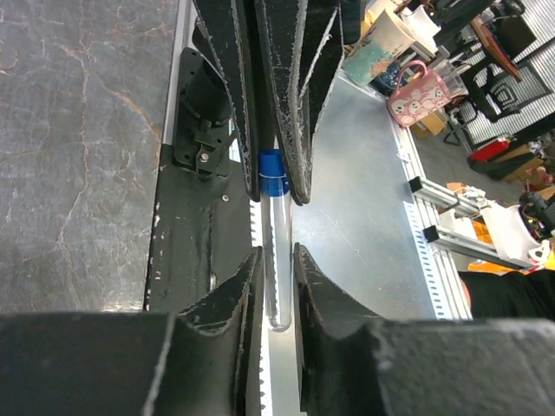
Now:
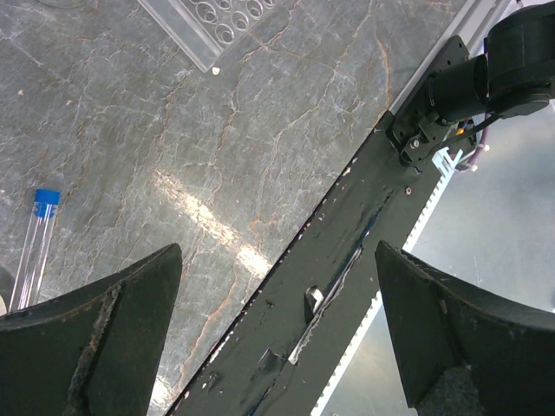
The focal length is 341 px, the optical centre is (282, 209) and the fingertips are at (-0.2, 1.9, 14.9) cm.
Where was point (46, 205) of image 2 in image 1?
out of view
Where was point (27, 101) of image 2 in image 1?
out of view
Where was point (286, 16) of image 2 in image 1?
out of view
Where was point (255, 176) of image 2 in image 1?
[59, 289]
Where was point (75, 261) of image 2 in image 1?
out of view
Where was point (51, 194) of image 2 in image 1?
out of view
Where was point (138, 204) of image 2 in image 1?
out of view
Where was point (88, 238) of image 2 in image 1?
out of view
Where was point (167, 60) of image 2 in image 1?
out of view
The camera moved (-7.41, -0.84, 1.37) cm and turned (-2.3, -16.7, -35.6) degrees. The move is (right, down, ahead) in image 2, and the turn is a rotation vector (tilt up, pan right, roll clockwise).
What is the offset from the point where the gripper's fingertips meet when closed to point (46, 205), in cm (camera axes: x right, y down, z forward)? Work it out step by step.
Match in image 1: out of view, so can't triangulate
Estimated depth ≈ 21.0 cm
Right of the camera ≈ -14.7 cm
Down from the camera ≈ -0.2 cm
From the fingertips = (right, down, depth) − fingertips = (-14.7, -0.2, 21.0) − (-0.2, 1.9, 14.9) = (-14.5, -2.1, 6.1) cm
Between the fingers? no
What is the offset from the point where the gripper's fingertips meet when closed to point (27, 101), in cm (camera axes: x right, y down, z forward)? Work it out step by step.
Match in image 1: out of view, so can't triangulate
Estimated depth ≈ 21.5 cm
Right of the camera ≈ -16.3 cm
Down from the camera ≈ -6.9 cm
From the fingertips = (right, down, depth) − fingertips = (-16.3, -6.9, 21.5) − (-0.2, 1.9, 14.9) = (-16.1, -8.8, 6.6) cm
Between the fingers? no
